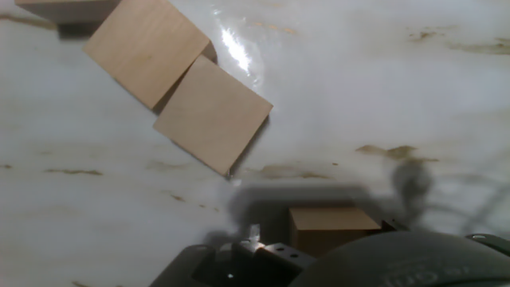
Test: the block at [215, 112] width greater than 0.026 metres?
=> yes
